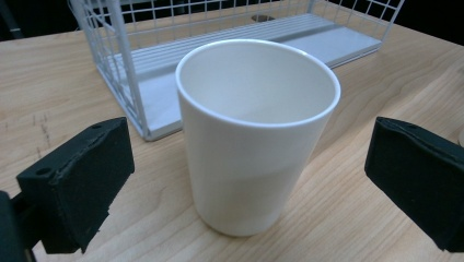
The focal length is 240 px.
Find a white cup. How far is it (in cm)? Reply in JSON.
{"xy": [258, 90], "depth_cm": 14.8}
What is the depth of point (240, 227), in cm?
14.3
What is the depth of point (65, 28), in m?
1.683
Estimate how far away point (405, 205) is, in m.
0.071
